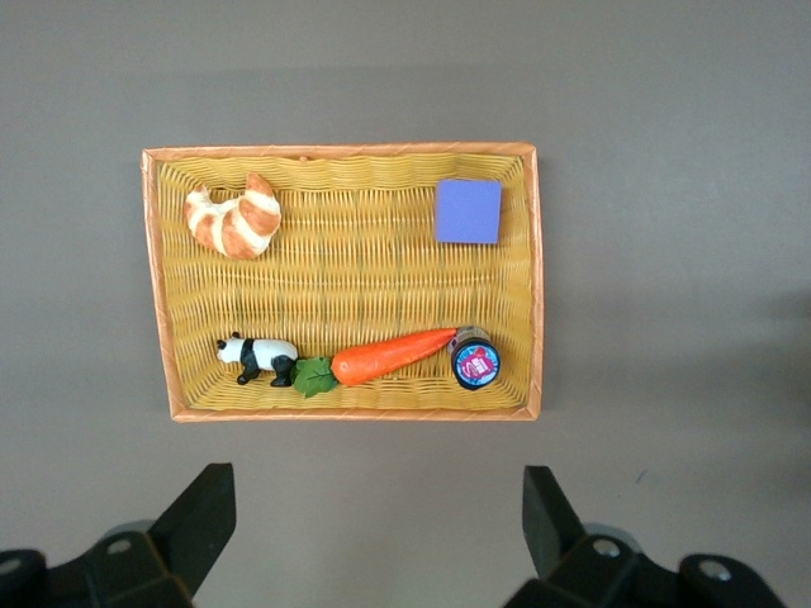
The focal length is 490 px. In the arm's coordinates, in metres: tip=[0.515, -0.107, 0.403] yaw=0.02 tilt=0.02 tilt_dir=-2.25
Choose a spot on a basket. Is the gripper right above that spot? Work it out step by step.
Basket: at (352, 271)
Spot straight below the gripper: (405, 327)
Gap right in the image ≈ -0.058 m
Gap up in the image ≈ 0.066 m
Image right, in the arm's axes = (cos(yaw), sin(yaw)) = (cos(0.02), sin(0.02)) = (1.000, 0.020)
Image up, in the arm's axes = (-sin(yaw), cos(yaw)) = (-0.020, 1.000)
Move = gap right · image right + gap up · image up = -0.058 · (1.000, 0.020) + 0.066 · (-0.020, 1.000) = (-0.059, 0.065) m
Target = tip + move = (0.515, -0.107) + (-0.059, 0.065) = (0.456, -0.042) m
Length of the move = √((-0.059)² + 0.065²) = 0.088 m
Lined up (within 0.02 m)? 0.088 ≥ 0.02, so no
